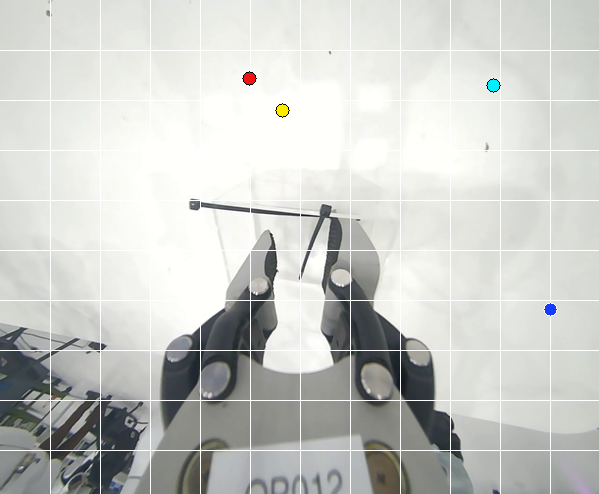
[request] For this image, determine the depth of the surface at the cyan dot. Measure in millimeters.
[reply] 96
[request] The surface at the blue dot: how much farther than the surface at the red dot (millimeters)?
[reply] 41
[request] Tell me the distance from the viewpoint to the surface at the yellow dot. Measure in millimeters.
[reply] 117
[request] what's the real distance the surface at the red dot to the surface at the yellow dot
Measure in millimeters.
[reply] 23
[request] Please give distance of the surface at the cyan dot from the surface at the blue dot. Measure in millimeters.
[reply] 163
